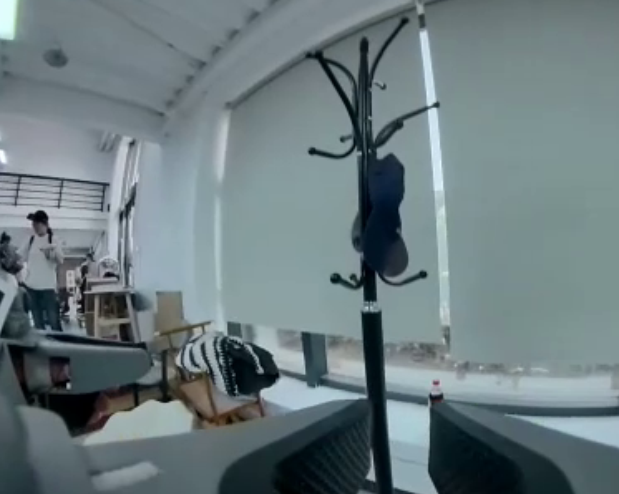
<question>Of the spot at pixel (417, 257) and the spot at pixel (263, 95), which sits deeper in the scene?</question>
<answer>the spot at pixel (263, 95)</answer>
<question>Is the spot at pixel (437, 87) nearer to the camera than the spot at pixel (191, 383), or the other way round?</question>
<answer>the spot at pixel (437, 87)</answer>
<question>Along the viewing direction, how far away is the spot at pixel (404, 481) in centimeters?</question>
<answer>75.5 cm</answer>
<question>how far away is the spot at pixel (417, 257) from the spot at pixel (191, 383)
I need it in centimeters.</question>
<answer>158.4 cm</answer>
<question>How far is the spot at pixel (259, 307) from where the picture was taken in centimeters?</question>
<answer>172.2 cm</answer>
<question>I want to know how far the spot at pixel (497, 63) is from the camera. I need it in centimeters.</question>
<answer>75.9 cm</answer>
